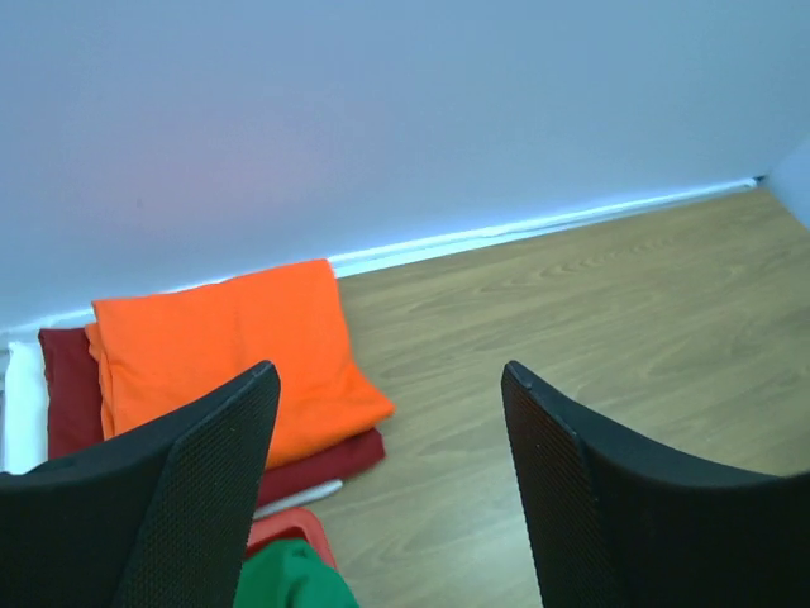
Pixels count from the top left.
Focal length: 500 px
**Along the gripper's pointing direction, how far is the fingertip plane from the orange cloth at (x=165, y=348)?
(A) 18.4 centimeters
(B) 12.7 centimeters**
A

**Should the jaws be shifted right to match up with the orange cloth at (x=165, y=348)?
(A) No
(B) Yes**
A

